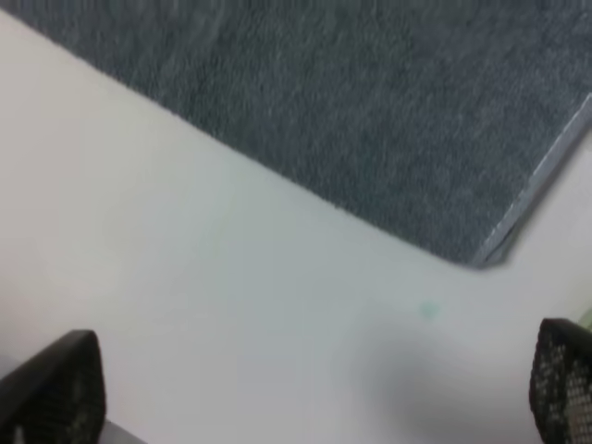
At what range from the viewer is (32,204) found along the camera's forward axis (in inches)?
11.26

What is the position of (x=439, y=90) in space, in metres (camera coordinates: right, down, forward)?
(0.060, -0.056, 0.241)

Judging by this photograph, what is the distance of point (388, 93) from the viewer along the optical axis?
24.4 cm

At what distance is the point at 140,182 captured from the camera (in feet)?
0.905

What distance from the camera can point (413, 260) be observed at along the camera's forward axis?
0.881 ft

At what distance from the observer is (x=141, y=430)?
12.30 inches

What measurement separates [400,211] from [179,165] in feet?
0.350

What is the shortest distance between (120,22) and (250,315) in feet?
0.495

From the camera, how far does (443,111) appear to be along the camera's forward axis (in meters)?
0.243

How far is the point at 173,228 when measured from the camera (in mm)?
280

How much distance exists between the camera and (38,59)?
0.266m

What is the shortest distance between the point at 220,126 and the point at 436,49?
0.328ft

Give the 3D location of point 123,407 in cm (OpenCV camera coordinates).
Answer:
(-9.5, 10.1, 31.0)

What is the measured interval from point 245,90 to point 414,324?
0.138 m

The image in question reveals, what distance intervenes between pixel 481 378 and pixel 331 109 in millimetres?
151

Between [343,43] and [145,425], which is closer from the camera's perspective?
[343,43]

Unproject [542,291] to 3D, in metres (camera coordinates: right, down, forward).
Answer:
(0.114, 0.032, 0.265)

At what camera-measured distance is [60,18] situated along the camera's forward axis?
25.6 cm

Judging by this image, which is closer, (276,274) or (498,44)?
(498,44)

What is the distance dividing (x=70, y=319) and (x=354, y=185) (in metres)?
0.167

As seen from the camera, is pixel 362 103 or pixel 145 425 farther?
pixel 145 425
